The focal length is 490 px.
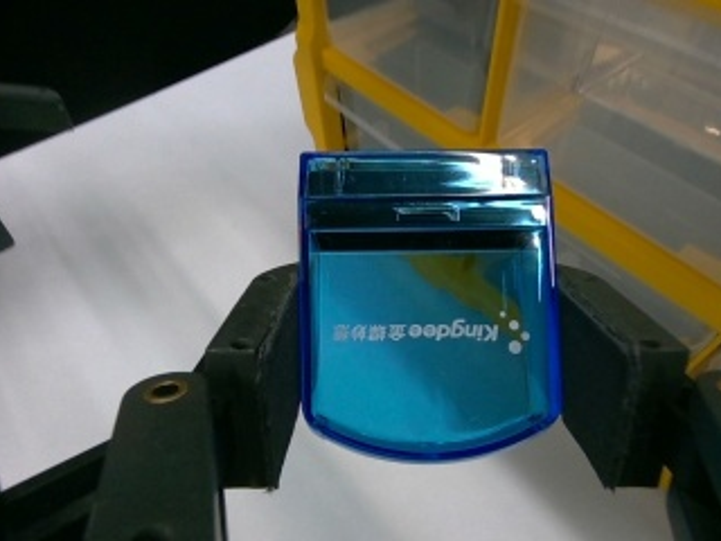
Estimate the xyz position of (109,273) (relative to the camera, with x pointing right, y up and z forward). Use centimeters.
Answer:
(-17.7, -0.2, 35.2)

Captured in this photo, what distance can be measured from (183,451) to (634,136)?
17.0 centimetres

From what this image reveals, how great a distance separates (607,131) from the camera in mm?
171

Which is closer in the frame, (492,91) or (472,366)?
(472,366)

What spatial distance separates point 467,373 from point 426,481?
18.9 centimetres

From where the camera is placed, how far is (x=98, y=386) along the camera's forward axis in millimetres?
299

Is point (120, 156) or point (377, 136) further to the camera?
point (120, 156)

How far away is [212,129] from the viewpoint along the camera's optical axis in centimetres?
44.4

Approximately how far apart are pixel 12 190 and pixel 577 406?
47.4 cm

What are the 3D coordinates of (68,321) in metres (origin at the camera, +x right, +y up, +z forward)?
(-0.193, -0.034, 0.330)

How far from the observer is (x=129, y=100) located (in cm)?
131.3

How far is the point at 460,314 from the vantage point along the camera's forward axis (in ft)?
0.283

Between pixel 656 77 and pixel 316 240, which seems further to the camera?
pixel 656 77

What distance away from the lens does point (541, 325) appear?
0.281 ft

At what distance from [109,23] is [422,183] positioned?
4.418 ft

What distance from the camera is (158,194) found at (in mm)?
398

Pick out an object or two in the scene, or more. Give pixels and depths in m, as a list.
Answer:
- blue box [426, 305]: 0.087 m

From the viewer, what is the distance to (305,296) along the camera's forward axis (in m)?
0.088
